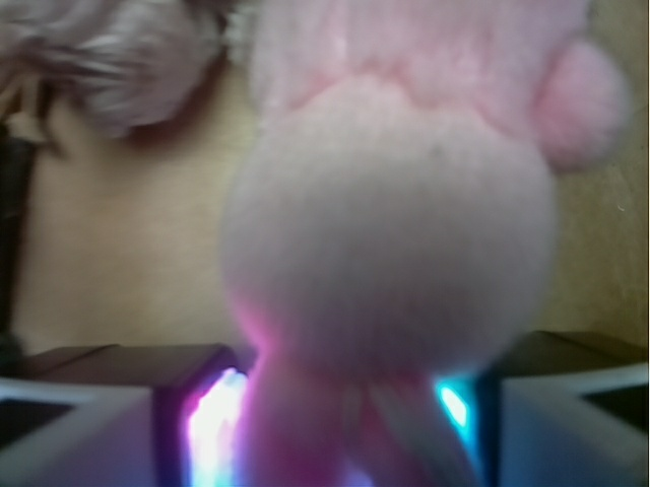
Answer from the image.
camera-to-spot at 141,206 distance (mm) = 70
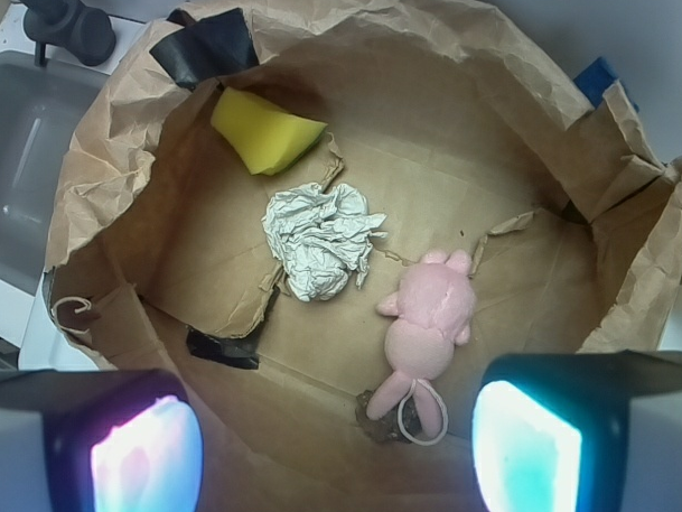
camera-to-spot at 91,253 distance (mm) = 156
